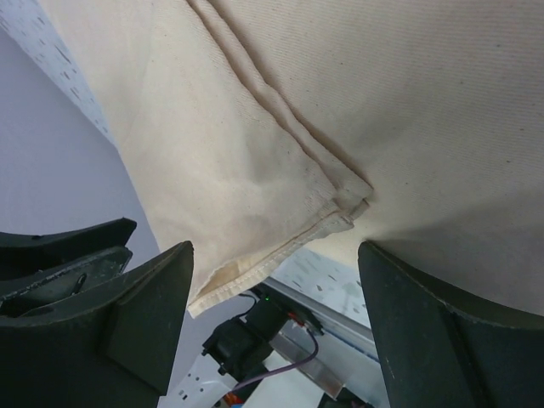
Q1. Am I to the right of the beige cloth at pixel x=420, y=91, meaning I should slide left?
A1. no

